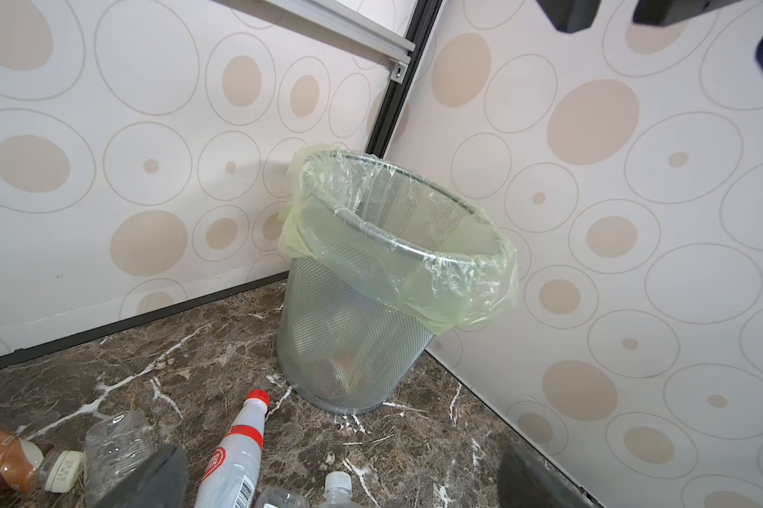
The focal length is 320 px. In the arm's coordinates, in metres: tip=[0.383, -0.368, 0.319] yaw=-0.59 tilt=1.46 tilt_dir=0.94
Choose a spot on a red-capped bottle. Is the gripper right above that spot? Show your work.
Red-capped bottle: pixel (229, 475)
Where the gripper would land: below the image
Error right in the image: about -0.031 m
Error up in the image: about 0.113 m
Image right, in the arm's axes = (cos(yaw), sin(yaw)) = (cos(-0.59), sin(-0.59)) = (0.831, -0.556)
Image up, in the arm's axes = (-sin(yaw), cos(yaw)) = (0.556, 0.831)
Move = error right * image right + error up * image up = -0.031 * (0.831, -0.556) + 0.113 * (0.556, 0.831) = (0.037, 0.111) m
New position = tip + move = (0.383, -0.368) + (0.037, 0.111) = (0.420, -0.257) m
Length of the move = sqrt(0.037^2 + 0.111^2) = 0.117 m
Lined up (within 0.02 m)? 0.117 >= 0.02, so no
